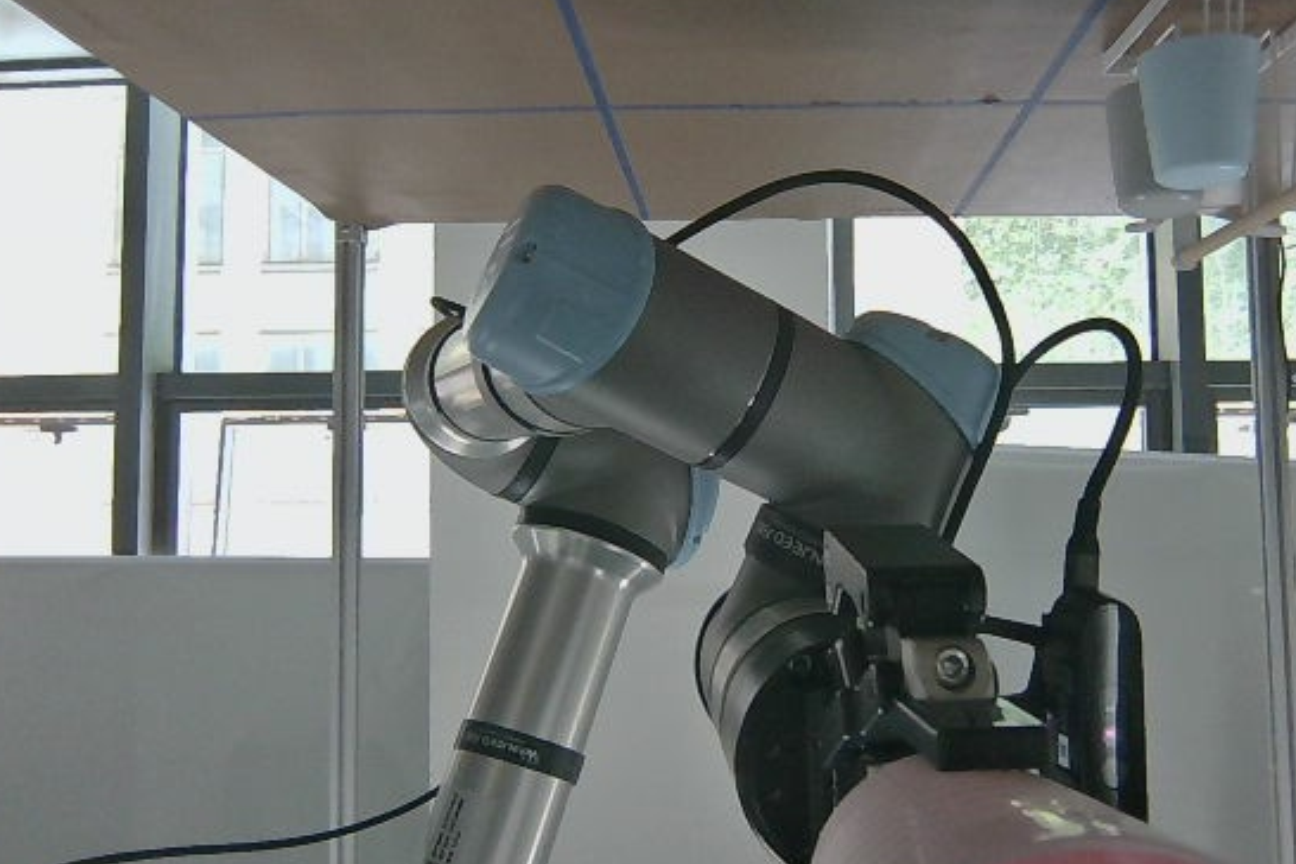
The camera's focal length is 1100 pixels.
What's the depth to the pale blue cup at (1197,81)? Reply in plain English.
Maybe 0.70 m.
